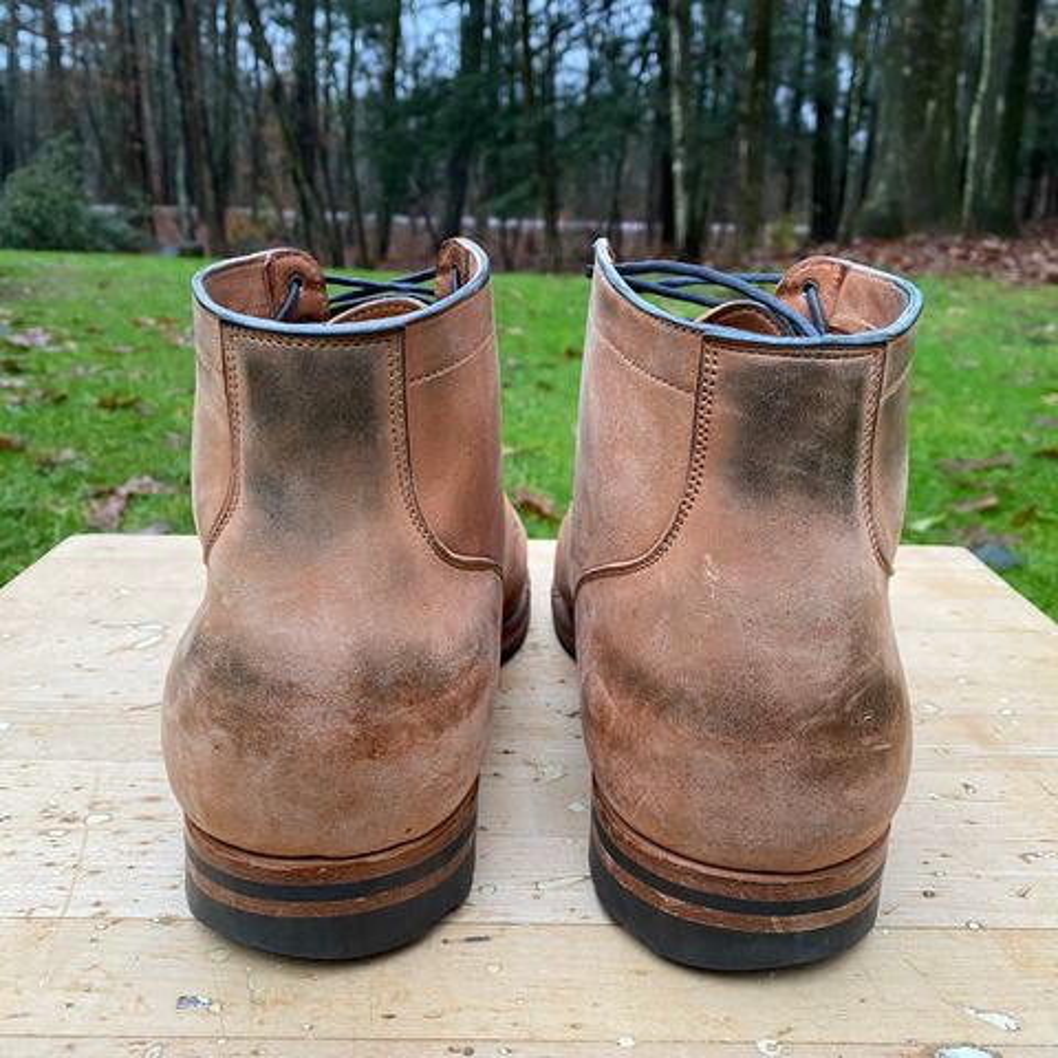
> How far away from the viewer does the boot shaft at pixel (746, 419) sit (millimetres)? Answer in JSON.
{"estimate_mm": 397}
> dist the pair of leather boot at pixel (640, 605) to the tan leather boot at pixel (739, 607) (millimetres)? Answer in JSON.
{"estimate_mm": 30}
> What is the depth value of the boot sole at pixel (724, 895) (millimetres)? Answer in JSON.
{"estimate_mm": 401}
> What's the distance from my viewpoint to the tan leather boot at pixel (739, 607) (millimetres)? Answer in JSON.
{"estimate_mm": 403}
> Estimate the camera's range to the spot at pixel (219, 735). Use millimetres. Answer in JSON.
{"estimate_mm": 401}
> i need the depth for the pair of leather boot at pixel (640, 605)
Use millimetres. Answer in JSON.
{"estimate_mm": 422}
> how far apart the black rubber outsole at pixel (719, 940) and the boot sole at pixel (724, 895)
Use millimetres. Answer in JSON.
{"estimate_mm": 11}
